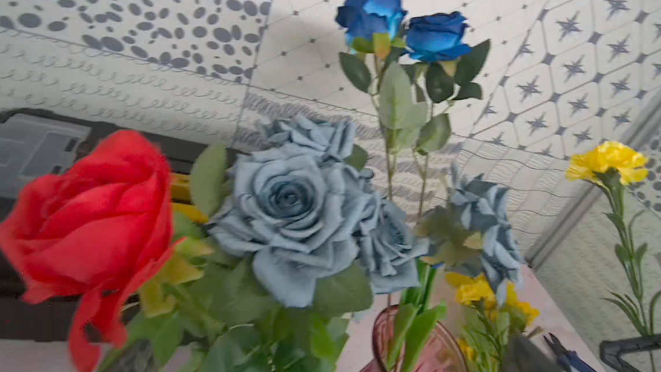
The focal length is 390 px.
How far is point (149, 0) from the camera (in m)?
0.47
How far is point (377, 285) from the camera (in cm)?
29.2
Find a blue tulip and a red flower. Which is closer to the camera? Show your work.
Blue tulip: at (435, 33), depth ~ 36.5 cm
Red flower: at (81, 237), depth ~ 14.0 cm
Compare the depths: 14.0 < 36.5
Answer: red flower
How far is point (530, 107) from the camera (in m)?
0.72
